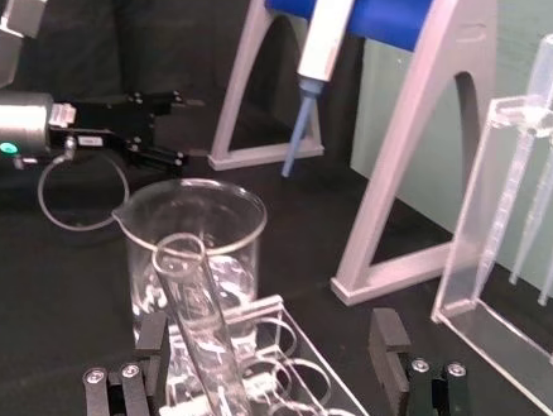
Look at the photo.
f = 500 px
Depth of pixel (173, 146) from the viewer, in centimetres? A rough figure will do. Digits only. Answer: 70
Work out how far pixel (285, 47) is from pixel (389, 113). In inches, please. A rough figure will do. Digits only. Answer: 10
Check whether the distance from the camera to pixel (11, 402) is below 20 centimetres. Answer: no
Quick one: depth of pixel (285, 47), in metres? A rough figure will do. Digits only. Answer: 0.98
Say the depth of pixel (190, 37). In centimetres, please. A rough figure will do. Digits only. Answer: 91
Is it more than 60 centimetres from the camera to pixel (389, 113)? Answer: yes
